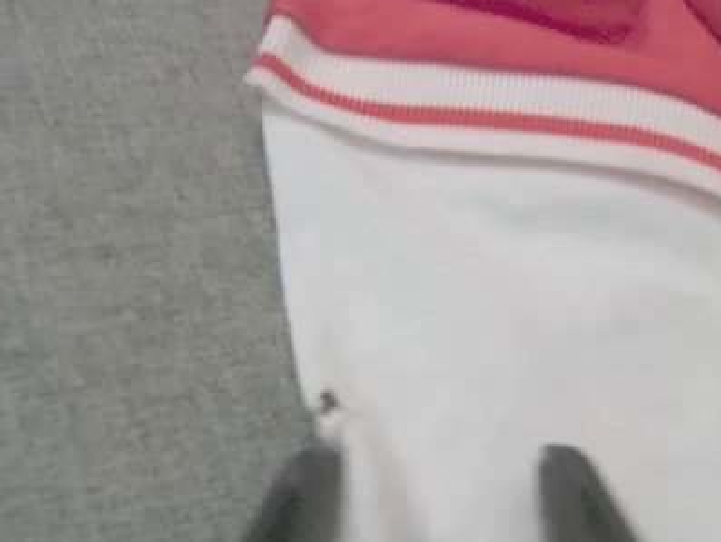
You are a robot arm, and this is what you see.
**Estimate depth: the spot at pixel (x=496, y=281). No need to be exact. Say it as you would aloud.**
Five inches

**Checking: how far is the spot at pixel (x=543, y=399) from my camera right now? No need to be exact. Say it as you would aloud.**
Four inches

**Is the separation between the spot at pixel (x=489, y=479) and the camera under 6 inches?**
Yes

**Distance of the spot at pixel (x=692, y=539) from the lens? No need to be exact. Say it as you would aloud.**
Four inches

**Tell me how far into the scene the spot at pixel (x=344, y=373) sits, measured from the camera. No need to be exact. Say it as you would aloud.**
Four inches

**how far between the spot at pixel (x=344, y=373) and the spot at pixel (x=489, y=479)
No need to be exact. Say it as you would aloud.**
One inch

